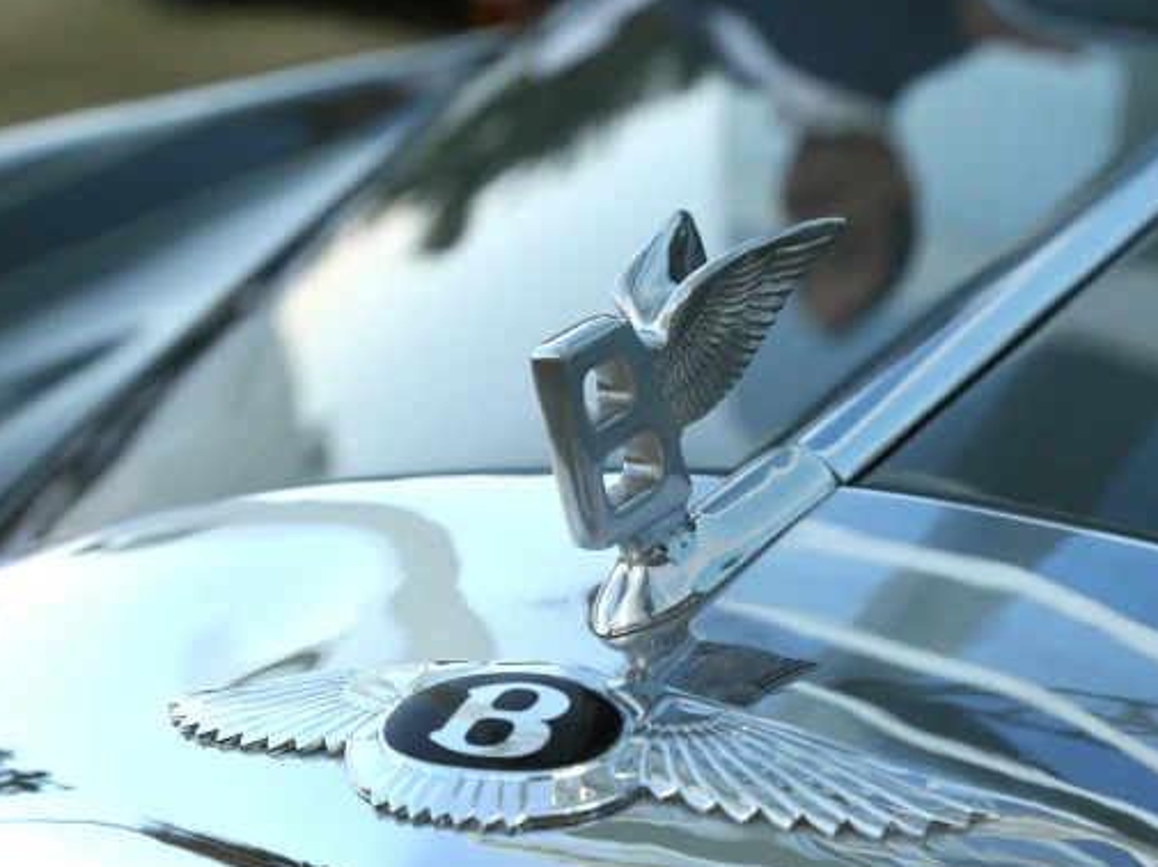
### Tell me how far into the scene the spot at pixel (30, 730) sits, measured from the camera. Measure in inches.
24.7 in.

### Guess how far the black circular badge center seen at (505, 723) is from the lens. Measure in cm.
58.3 cm.

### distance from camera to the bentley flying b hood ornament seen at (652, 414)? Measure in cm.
60.3 cm.

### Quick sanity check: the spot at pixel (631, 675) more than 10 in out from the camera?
Yes.

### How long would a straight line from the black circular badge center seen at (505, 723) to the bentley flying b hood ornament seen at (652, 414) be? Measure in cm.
6.7 cm.

